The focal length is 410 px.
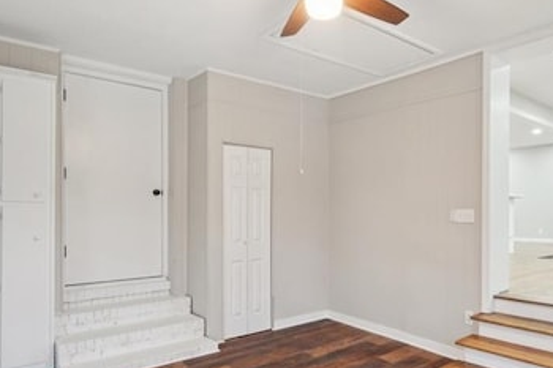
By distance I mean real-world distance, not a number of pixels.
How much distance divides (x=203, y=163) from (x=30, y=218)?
1.63 meters

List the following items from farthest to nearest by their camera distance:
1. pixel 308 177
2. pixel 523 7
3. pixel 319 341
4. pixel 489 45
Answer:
pixel 308 177, pixel 319 341, pixel 489 45, pixel 523 7

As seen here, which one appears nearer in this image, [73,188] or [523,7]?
[523,7]

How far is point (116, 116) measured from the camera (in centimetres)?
471

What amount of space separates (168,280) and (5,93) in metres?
2.40

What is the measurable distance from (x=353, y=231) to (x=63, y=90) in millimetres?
3494

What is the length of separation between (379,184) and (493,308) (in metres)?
1.84

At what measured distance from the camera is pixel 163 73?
4.82 meters

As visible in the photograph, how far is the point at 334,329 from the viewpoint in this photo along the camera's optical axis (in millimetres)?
4741

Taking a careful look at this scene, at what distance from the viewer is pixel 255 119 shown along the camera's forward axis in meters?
4.86

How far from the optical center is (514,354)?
9.54 ft

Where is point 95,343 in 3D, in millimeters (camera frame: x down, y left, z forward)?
(1451, 1596, 3781)

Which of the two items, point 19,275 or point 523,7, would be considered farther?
point 19,275

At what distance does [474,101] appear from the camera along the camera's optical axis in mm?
3695

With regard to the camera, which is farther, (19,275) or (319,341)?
(319,341)

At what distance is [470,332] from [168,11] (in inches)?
149

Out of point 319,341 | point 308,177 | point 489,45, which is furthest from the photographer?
point 308,177

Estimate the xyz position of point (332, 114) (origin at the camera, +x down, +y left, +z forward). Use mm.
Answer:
(-913, -786, 5435)

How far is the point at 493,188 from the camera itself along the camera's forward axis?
137 inches

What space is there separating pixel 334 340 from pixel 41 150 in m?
3.35

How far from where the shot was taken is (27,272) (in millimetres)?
3621

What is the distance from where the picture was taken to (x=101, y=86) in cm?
465

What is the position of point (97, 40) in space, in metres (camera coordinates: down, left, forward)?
(-1.27, 1.57, 3.94)
